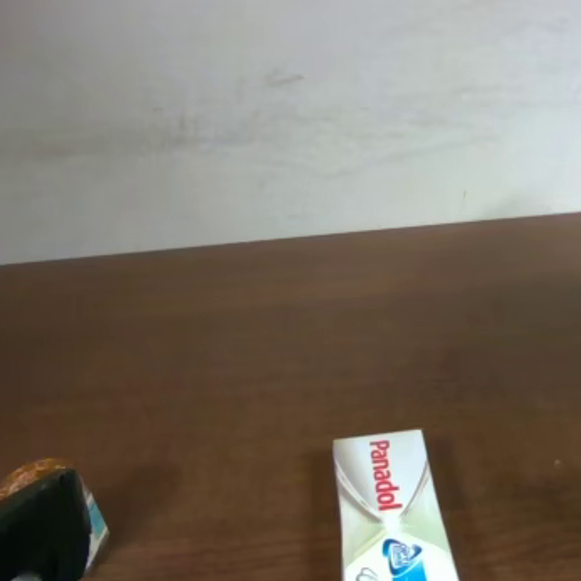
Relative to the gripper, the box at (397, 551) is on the right.
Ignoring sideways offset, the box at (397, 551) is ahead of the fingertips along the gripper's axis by 96 mm.
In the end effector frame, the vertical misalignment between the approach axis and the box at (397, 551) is 131 mm down.
